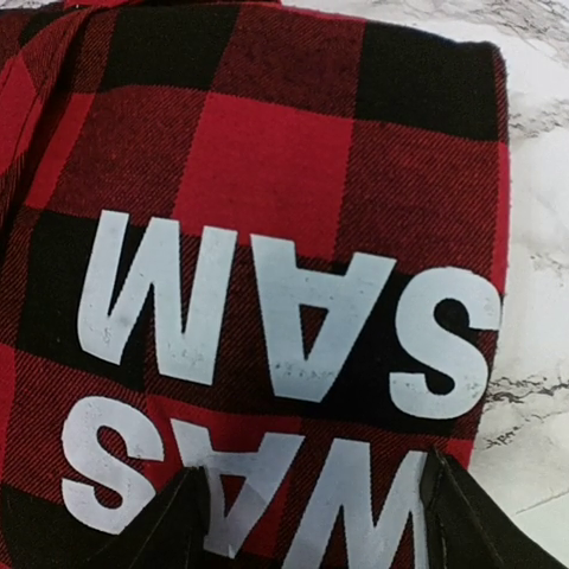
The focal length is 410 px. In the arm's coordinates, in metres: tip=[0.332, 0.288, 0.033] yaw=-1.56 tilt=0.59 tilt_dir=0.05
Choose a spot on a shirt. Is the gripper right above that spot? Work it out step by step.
Shirt: pixel (222, 216)
Spot straight below the gripper: (310, 488)
Error right in the image ≈ -0.019 m
Error up in the image ≈ 0.067 m
Image right, in the arm's axes = (cos(yaw), sin(yaw)) = (cos(-1.56), sin(-1.56)) = (0.011, -1.000)
Image up, in the arm's axes = (-sin(yaw), cos(yaw)) = (1.000, 0.011)
Move = error right × image right + error up × image up = -0.019 × (0.011, -1.000) + 0.067 × (1.000, 0.011) = (0.067, 0.020) m
Goal = tip + move = (0.332, 0.288) + (0.067, 0.020) = (0.399, 0.308) m
Length of the move = √(0.067² + 0.020²) = 0.070 m
Lined up (within 0.02 m)? 0.070 ≥ 0.02, so no
